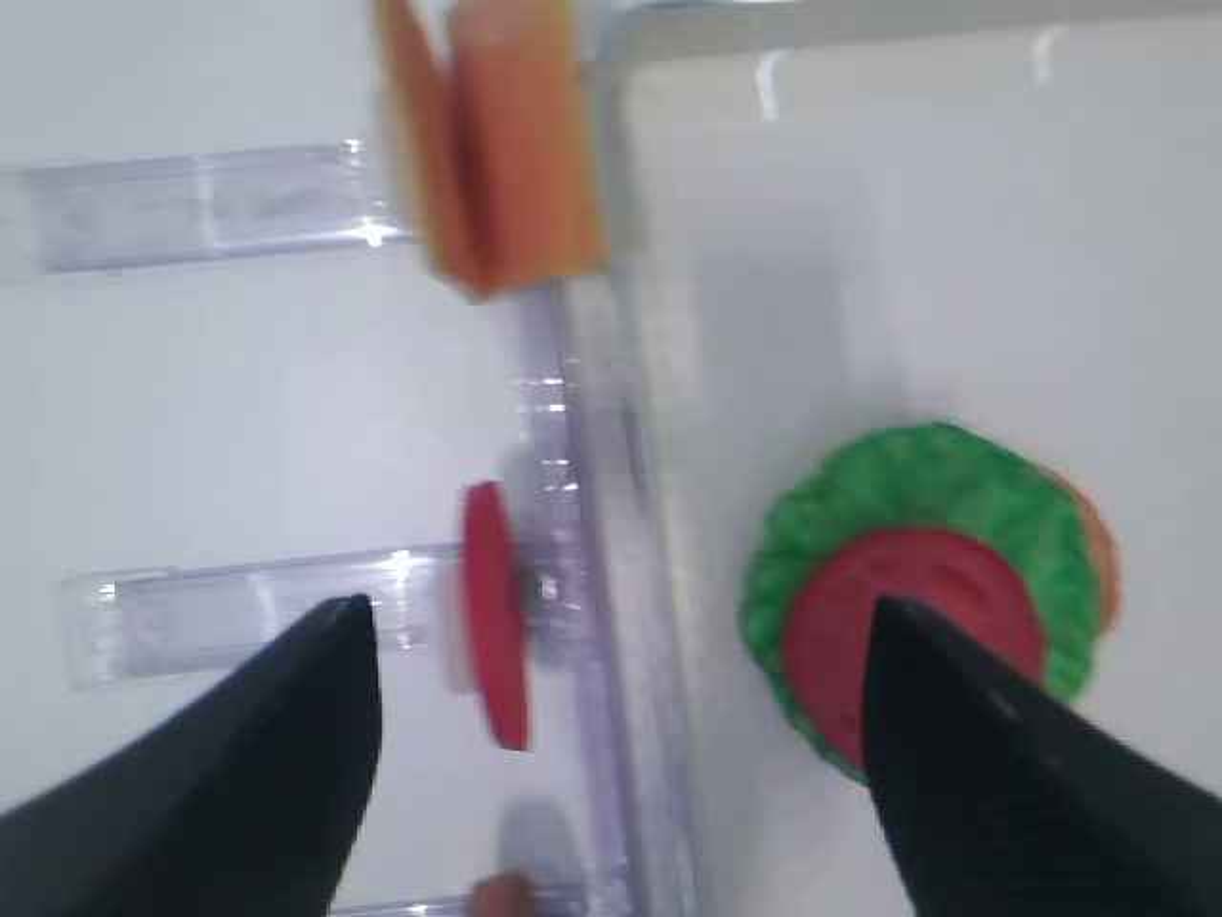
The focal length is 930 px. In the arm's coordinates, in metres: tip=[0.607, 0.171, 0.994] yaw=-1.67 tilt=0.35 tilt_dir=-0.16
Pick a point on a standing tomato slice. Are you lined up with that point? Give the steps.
Standing tomato slice: pixel (495, 642)
Where the gripper would land: (597, 479)
Gap right in the picture ≈ -0.028 m
Gap up in the picture ≈ -0.035 m
Picture right, in the arm's axes = (cos(yaw), sin(yaw)) = (cos(-1.67), sin(-1.67)) = (-0.099, -0.995)
Picture up, in the arm's axes = (-sin(yaw), cos(yaw)) = (0.995, -0.099)
Move = gap right × picture right + gap up × picture up = -0.028 × (-0.099, -0.995) + (-0.035) × (0.995, -0.099) = (-0.032, 0.031) m
Target = tip + move = (0.607, 0.171) + (-0.032, 0.031) = (0.575, 0.202) m
Length of the move = √((-0.032)² + 0.031²) = 0.045 m
Lined up (within 0.02 m)? 0.045 ≥ 0.02, so no
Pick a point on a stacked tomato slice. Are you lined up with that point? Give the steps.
Stacked tomato slice: pixel (928, 570)
Where the gripper would land: (597, 479)
Gap right in the picture ≈ 0.107 m
Gap up in the picture ≈ -0.027 m
Picture right, in the arm's axes = (cos(yaw), sin(yaw)) = (cos(-1.67), sin(-1.67)) = (-0.099, -0.995)
Picture up, in the arm's axes = (-sin(yaw), cos(yaw)) = (0.995, -0.099)
Move = gap right × picture right + gap up × picture up = 0.107 × (-0.099, -0.995) + (-0.027) × (0.995, -0.099) = (-0.037, -0.104) m
Target = tip + move = (0.607, 0.171) + (-0.037, -0.104) = (0.570, 0.067) m
Length of the move = √((-0.037)² + (-0.104)²) = 0.110 m
Lined up (within 0.02 m)? 0.110 ≥ 0.02, so no
